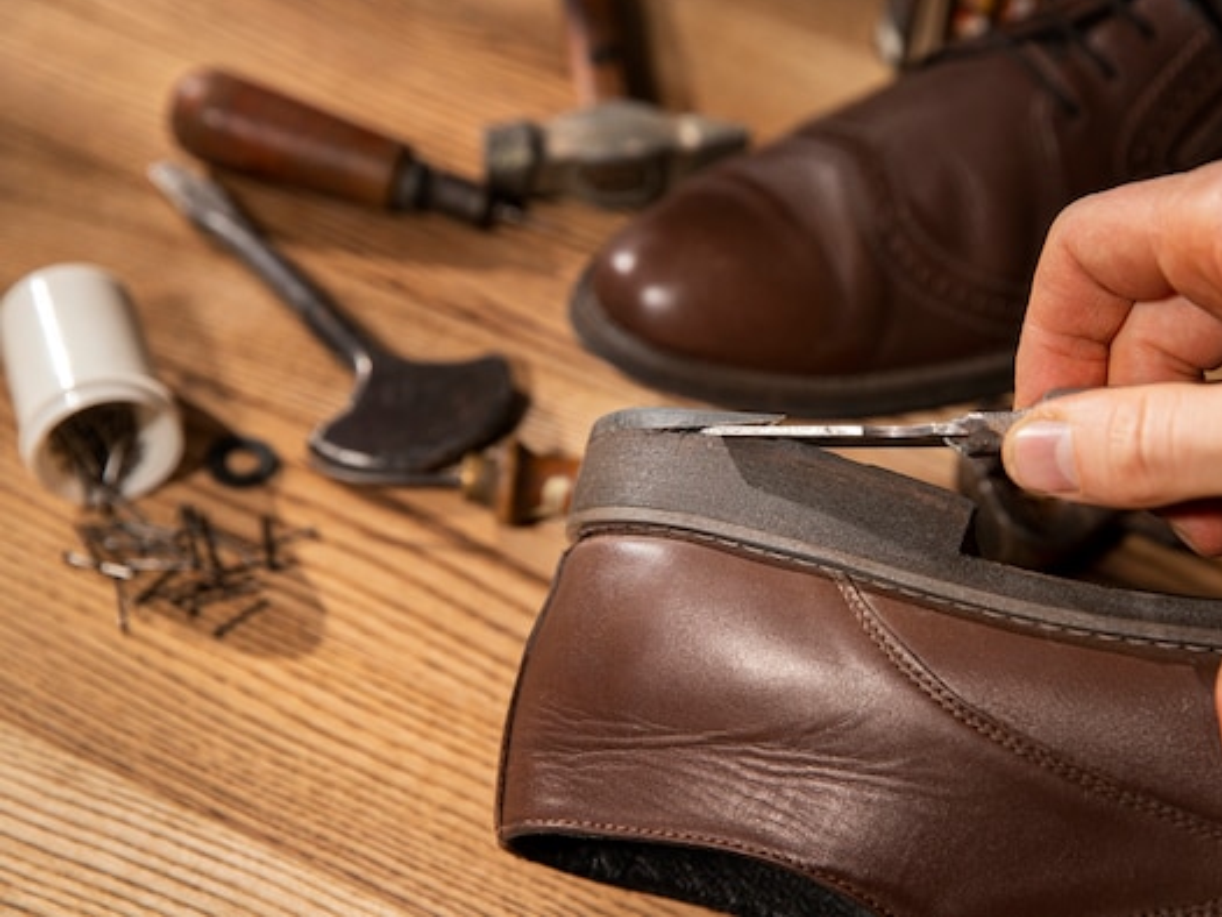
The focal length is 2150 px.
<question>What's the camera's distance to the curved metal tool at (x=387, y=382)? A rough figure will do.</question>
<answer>0.74m</answer>
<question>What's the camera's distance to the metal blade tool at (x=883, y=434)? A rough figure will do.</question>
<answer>0.56m</answer>
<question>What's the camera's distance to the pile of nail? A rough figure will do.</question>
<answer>0.70m</answer>
